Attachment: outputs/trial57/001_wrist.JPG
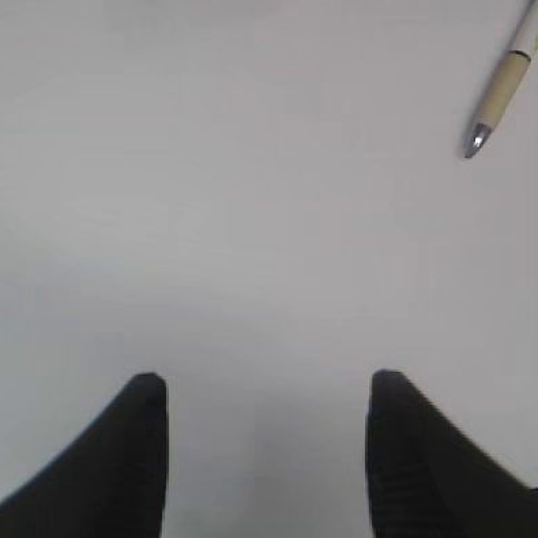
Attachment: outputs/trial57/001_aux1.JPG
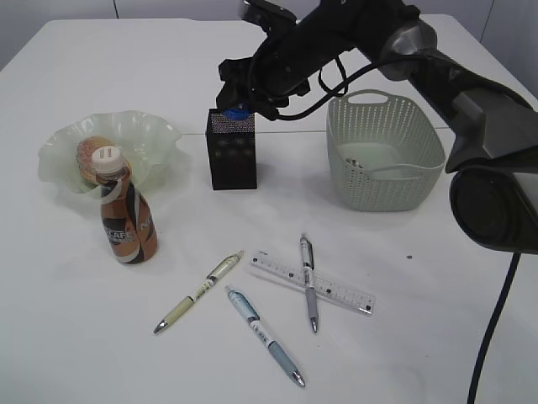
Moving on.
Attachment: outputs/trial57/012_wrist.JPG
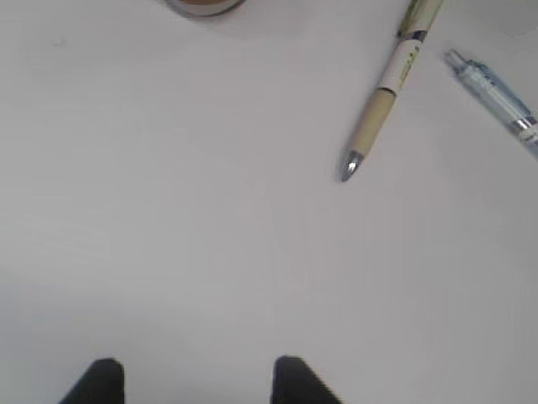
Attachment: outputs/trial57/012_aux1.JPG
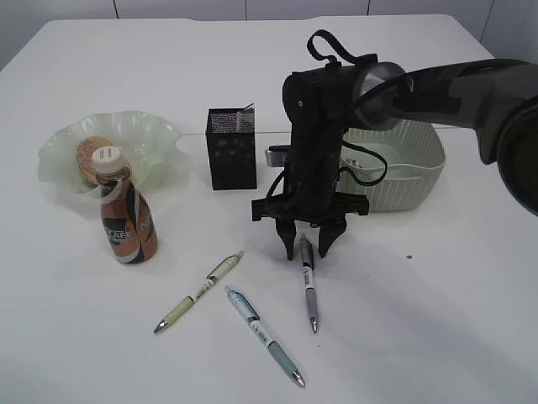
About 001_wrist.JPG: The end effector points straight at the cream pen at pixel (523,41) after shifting 12.5 centimetres to the right and 4.7 centimetres up.
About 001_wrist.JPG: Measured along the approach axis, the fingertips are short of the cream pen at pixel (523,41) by 23.7 centimetres.
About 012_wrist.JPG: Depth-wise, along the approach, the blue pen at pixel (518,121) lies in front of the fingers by 24.6 centimetres.
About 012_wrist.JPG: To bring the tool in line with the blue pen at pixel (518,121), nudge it right.
